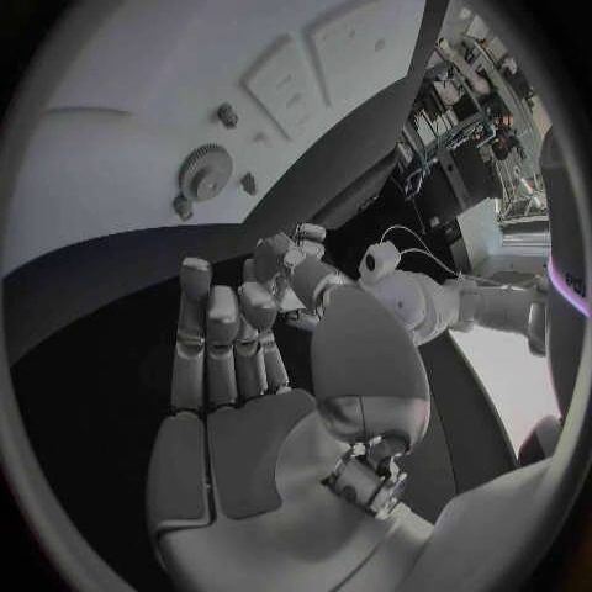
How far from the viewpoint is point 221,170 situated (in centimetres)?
14.9

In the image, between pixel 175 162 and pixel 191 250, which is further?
pixel 191 250

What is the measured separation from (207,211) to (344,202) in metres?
0.895

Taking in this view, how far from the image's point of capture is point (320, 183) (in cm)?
42.2

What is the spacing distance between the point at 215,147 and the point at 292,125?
0.098m

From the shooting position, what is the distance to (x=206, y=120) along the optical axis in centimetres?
10.1

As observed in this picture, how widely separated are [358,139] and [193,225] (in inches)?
14.74

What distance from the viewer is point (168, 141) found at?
0.301ft

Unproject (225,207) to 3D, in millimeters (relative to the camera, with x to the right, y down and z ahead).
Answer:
(-105, -112, 240)

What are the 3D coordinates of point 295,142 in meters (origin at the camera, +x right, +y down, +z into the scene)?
(0.006, -0.178, 0.204)

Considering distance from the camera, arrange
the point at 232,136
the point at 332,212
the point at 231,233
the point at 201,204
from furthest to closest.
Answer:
the point at 332,212 > the point at 231,233 > the point at 201,204 > the point at 232,136

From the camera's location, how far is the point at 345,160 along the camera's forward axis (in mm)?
378

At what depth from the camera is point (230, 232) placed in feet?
1.090

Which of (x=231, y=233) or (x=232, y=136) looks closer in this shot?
(x=232, y=136)

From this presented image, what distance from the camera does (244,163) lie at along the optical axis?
18.3 centimetres

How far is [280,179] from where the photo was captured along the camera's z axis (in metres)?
0.283

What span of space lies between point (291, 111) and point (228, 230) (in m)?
0.227

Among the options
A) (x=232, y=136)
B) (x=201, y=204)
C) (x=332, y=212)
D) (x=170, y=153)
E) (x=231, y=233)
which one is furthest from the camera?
(x=332, y=212)

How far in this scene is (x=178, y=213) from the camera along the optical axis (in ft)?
0.512

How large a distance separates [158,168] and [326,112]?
0.689ft

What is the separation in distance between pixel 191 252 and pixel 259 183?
164 millimetres

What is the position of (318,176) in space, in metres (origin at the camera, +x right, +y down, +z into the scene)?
(0.071, -0.241, 0.380)

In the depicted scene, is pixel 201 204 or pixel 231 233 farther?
pixel 231 233
